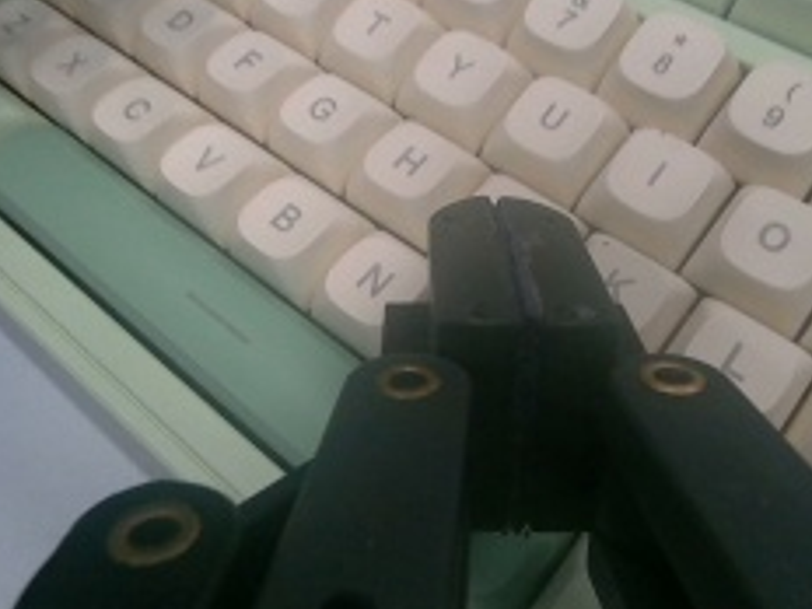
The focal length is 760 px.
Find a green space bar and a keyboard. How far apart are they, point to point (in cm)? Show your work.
Green space bar: pixel (253, 351), depth ≈ 10.9 cm
Keyboard: pixel (169, 92), depth ≈ 13.3 cm
Offset across the image ≈ 4.8 cm
Depth offset = 13.3 − 10.9 = 2.4 cm
Total distance = √(offset across the image² + depth offset²) = √(4.8² + 2.4²) = 5.4 cm
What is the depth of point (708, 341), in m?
0.101
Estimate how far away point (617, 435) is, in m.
0.071
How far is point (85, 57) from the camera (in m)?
0.139
